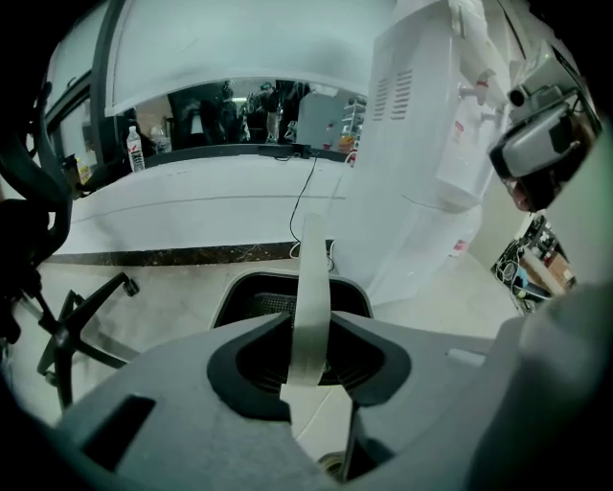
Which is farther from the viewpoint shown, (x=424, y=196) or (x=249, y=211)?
(x=249, y=211)

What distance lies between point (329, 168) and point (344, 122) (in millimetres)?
684

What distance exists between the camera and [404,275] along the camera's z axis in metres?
0.377

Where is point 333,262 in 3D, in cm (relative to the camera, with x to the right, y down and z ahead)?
(12.3, 8.7, 62.9)

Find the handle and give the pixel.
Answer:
[310,306]

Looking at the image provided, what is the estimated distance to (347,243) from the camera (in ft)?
1.691

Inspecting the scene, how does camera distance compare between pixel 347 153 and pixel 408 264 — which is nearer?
pixel 408 264

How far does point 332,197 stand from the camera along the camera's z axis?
510mm

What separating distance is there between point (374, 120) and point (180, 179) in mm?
594

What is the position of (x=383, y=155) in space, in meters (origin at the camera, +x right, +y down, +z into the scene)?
(0.189, -0.212, 0.296)

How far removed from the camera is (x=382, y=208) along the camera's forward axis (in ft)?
1.059

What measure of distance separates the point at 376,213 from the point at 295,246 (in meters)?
0.360

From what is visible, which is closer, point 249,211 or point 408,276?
point 408,276

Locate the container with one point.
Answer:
(250, 292)

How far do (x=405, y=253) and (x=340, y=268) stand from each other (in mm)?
289

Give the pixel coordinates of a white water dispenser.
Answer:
(431, 145)

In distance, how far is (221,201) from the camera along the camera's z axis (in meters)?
0.428

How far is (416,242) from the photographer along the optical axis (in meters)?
0.288

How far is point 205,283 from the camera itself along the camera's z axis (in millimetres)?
493

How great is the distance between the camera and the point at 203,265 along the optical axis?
1.827 ft
